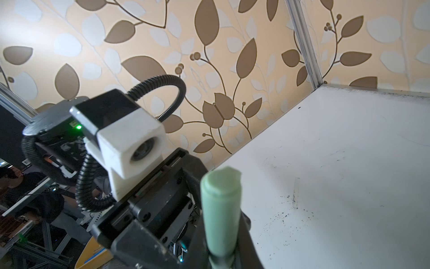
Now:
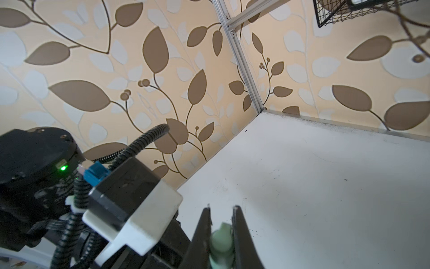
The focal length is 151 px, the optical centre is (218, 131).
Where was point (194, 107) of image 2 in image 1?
[242, 81]
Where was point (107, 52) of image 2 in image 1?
[164, 27]
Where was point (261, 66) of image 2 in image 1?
[326, 28]
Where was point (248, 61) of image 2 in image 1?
[309, 23]
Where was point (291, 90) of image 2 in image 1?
[370, 55]
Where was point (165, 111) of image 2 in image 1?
[214, 85]
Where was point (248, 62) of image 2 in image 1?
[309, 25]
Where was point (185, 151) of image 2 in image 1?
[231, 126]
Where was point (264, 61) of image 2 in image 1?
[332, 20]
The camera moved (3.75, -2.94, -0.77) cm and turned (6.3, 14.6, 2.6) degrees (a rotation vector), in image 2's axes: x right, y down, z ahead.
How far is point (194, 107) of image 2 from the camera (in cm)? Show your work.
Match in image 1: (242, 81)
Lens distortion: small
Corrected for the turn = (242, 81) rotated by (-6.3, -14.6, -2.6) degrees = (201, 99)
Disparity in y = 99 - 107 = -8 px, too small to triangulate
Depth by eye ≈ 72.9 cm
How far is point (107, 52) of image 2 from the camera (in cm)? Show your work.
Match in image 1: (164, 27)
Lens distortion: small, but non-square pixels can throw off triangulation
Depth by eye ≈ 53.3 cm
